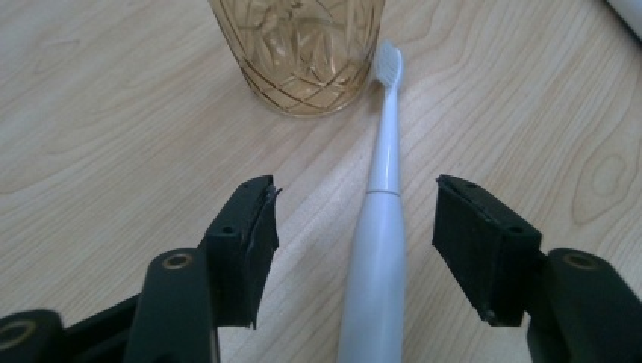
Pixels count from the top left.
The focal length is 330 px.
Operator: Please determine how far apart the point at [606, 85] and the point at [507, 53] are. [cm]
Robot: 5.3 centimetres
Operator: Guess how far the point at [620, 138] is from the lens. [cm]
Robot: 16.7 centimetres
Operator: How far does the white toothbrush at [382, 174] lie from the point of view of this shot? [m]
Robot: 0.148 metres
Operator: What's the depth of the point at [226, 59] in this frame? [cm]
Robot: 19.1 centimetres
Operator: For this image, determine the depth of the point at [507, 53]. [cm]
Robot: 18.5 centimetres
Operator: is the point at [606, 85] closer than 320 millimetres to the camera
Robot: yes
